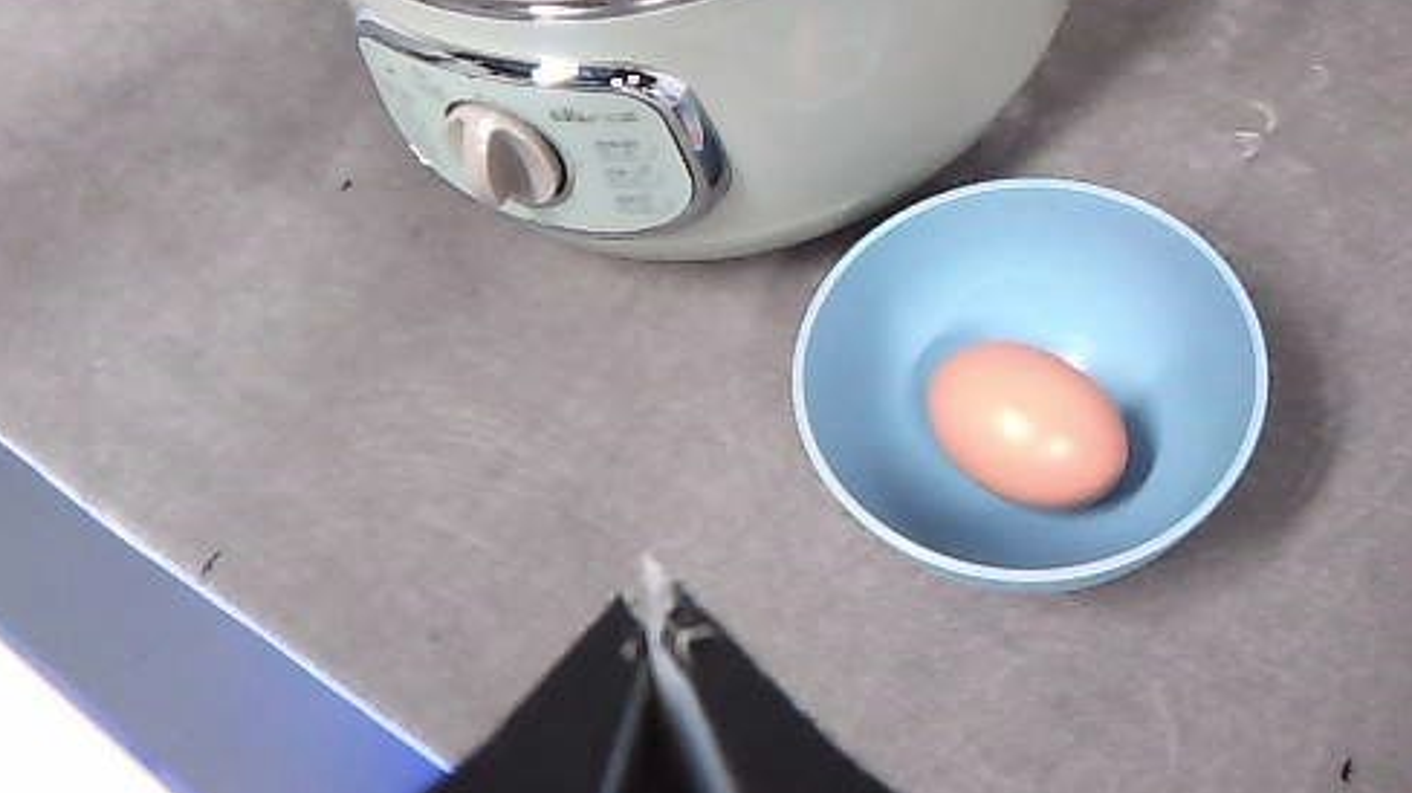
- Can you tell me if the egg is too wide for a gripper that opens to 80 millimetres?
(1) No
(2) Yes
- (1)
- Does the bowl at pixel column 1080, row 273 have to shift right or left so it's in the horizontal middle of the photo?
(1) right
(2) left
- (2)
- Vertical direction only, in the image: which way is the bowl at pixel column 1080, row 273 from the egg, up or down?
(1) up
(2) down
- (1)
